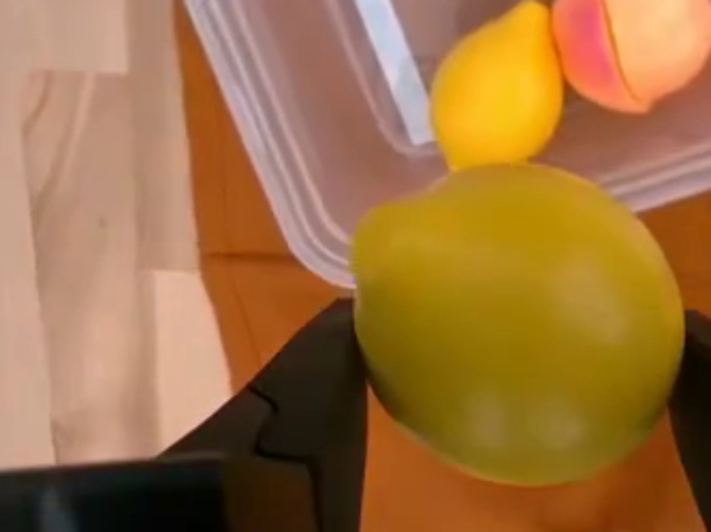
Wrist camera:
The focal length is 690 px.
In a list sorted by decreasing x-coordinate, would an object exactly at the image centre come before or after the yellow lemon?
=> After.
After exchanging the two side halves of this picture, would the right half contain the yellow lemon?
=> No.
